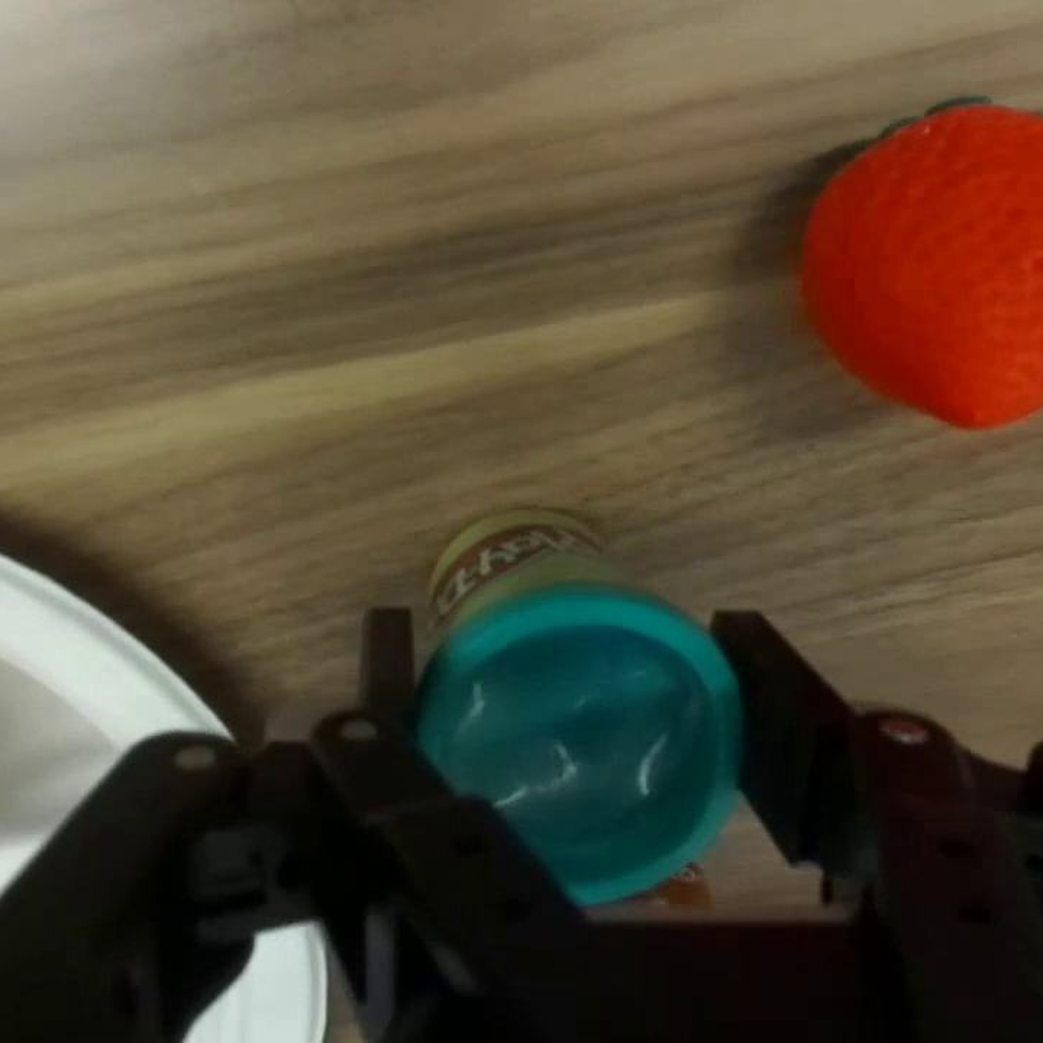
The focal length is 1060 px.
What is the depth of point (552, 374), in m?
0.19
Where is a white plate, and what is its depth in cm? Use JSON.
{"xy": [35, 652], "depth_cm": 19.3}
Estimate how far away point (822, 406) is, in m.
0.19
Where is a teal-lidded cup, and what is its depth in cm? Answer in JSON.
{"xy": [580, 733], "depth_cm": 15.9}
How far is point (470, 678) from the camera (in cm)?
15.5
